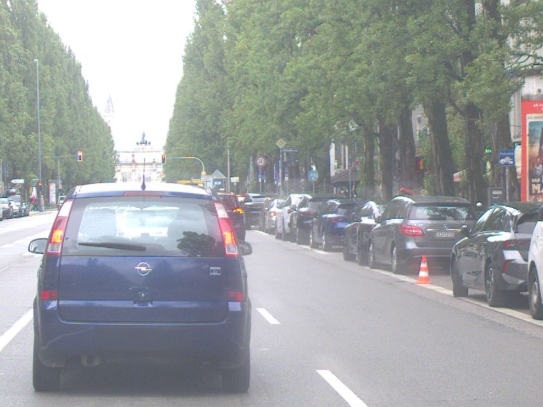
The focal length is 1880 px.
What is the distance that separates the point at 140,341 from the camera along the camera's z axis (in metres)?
13.5

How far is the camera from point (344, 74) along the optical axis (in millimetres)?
74772

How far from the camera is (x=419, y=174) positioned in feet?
245

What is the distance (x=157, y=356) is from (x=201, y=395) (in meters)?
0.98

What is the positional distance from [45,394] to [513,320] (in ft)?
33.7

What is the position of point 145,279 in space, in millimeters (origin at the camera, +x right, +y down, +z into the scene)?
(-902, 537, 13440)

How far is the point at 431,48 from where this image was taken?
54.0 meters

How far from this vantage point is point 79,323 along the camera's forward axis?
1345 cm

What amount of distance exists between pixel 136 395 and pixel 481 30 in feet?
130

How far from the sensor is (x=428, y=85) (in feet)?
201

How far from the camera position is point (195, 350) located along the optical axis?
44.0ft

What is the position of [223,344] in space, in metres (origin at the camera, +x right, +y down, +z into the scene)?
(-0.35, 1.01, 13.49)

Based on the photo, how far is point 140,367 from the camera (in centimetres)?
1416

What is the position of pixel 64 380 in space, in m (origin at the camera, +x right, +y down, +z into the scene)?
(-1.51, 1.29, 13.68)

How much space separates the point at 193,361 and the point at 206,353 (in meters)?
0.13

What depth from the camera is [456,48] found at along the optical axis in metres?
52.8
